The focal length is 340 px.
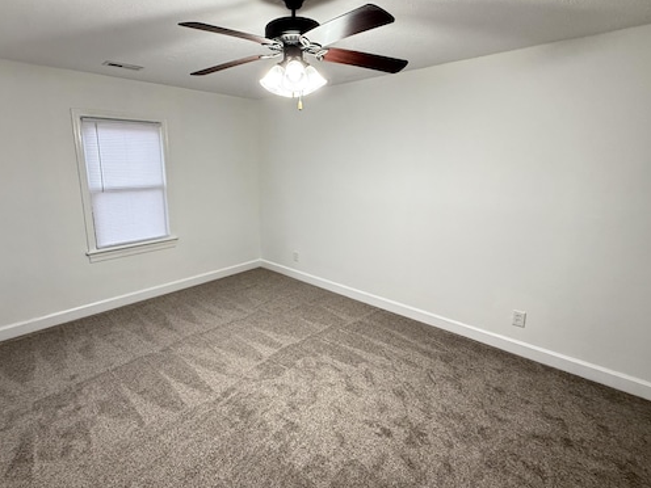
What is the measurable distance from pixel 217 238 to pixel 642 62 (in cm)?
397

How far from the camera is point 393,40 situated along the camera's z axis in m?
2.20

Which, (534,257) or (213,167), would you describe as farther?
(213,167)

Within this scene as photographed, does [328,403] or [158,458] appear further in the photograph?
[328,403]

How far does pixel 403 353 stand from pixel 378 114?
2.15 m

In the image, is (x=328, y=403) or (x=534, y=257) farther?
(x=534, y=257)

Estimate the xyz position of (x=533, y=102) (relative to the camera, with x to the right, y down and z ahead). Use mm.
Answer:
(1452, -1013, 2523)

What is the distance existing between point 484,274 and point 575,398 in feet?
3.16

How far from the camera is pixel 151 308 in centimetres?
338

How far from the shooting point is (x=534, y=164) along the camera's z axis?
2.60 m

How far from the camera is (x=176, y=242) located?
3762 millimetres

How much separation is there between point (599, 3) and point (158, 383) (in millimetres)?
3355

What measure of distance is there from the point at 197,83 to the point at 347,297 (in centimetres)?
278

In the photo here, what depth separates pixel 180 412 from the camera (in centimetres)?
205

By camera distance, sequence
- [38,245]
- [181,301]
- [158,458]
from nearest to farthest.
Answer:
1. [158,458]
2. [38,245]
3. [181,301]

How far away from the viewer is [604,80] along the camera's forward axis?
2279mm

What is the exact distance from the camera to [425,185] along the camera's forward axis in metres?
3.13

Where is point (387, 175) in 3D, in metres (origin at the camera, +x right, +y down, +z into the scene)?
(0.58, -0.68, 3.33)

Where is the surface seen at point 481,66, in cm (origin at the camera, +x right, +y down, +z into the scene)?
(117, -138, 267)

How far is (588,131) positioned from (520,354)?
1.70 metres

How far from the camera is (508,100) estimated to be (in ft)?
8.57

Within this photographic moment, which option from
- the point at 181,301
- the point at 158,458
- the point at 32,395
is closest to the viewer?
the point at 158,458

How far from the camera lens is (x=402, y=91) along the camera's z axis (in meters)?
3.07
